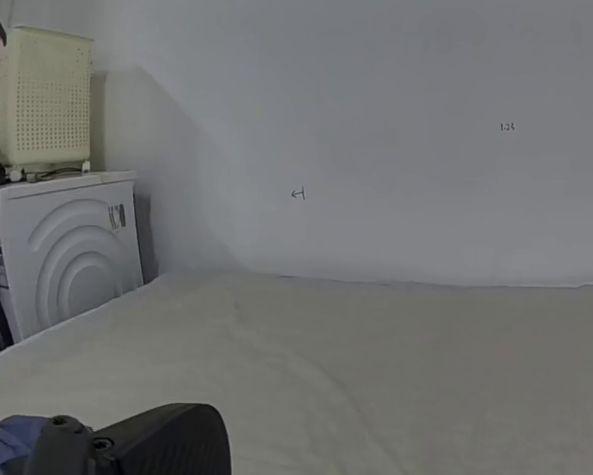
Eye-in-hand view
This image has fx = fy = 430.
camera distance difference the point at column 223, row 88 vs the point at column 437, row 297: 39 centimetres.
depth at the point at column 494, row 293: 101 centimetres.
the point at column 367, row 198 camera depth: 128 centimetres.
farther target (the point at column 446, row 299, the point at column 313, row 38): The point at column 313, row 38.
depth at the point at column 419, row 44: 113 centimetres.
